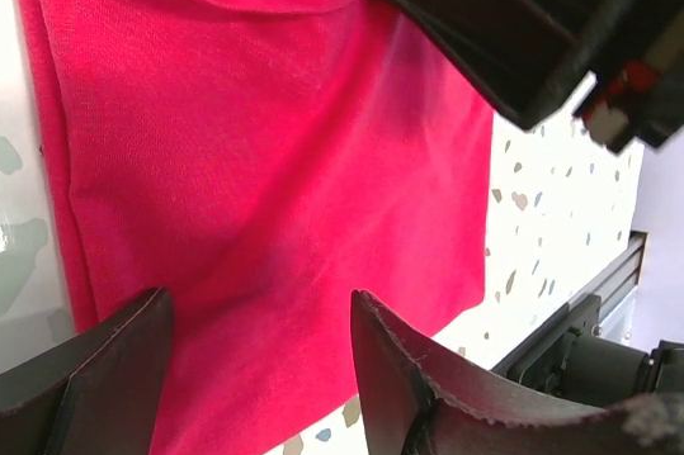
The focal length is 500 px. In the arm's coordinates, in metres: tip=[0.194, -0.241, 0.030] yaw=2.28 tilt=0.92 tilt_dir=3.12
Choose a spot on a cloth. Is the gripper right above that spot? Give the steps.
Cloth: at (265, 151)
Spot straight below the gripper: (226, 286)
Gap right in the image ≈ 0.016 m
Gap up in the image ≈ 0.043 m
Image right, in the arm's axes = (cos(yaw), sin(yaw)) = (cos(2.28), sin(2.28)) = (-0.651, 0.759)
Image up, in the arm's axes = (-sin(yaw), cos(yaw)) = (-0.759, -0.651)
Move = gap right * image right + gap up * image up = 0.016 * (-0.651, 0.759) + 0.043 * (-0.759, -0.651) = (-0.043, -0.016) m
New position = tip + move = (0.194, -0.241) + (-0.043, -0.016) = (0.151, -0.257) m
Length of the move = sqrt((-0.043)^2 + (-0.016)^2) = 0.046 m
Lined up (within 0.02 m)? 0.046 >= 0.02, so no
